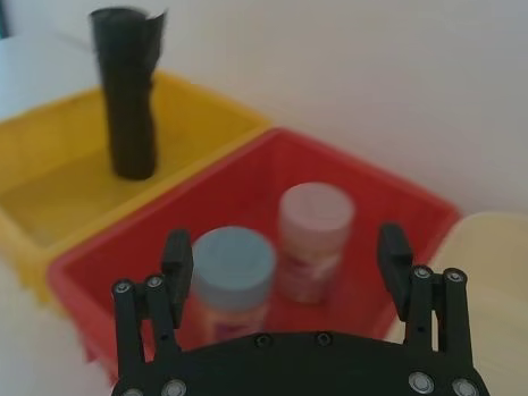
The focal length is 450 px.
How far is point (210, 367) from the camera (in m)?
0.10
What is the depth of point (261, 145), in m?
0.43
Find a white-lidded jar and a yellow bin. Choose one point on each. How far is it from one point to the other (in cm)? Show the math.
White-lidded jar: at (307, 222), depth: about 31.6 cm
Yellow bin: at (30, 180), depth: about 46.4 cm
Difference in the image plane: about 27.6 cm
Depth difference = 46.4 - 31.6 = 14.8 cm
Distance = sqrt(difference in the image plane^2 + depth difference^2) = sqrt(27.6^2 + 14.8^2) = 31.3 cm
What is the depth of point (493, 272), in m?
0.36
